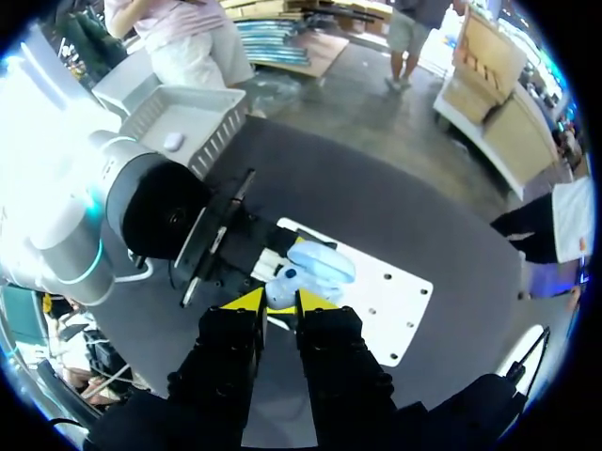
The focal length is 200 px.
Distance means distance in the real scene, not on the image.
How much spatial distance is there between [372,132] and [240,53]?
3.111 ft

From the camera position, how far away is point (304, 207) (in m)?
0.330

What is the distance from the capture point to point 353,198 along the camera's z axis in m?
0.328

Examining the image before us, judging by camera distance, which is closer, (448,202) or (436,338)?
(436,338)

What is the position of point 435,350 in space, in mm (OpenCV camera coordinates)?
(273, 247, 234)

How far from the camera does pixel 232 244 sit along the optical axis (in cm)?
31.7

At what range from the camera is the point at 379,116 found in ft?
3.946

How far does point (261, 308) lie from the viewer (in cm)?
9.4

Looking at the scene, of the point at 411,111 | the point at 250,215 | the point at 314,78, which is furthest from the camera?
the point at 314,78

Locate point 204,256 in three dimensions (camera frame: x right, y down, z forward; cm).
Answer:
(-6.5, 2.9, 14.3)

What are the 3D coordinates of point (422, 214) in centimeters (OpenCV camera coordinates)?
(24.6, -0.8, 30.9)

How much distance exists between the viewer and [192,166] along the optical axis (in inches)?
12.12

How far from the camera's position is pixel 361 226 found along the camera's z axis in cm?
31.3

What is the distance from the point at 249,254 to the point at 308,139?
241 mm

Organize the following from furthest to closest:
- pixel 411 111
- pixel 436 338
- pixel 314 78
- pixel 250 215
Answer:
pixel 314 78 → pixel 411 111 → pixel 436 338 → pixel 250 215

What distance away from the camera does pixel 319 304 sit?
90 millimetres

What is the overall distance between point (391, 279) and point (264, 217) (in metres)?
0.233

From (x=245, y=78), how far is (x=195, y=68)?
11.35 inches

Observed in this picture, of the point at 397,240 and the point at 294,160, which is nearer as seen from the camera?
the point at 397,240

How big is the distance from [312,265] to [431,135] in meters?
1.587

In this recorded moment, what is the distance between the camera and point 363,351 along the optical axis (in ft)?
0.200

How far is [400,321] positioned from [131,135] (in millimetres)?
751

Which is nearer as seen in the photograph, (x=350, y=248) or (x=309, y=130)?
(x=350, y=248)
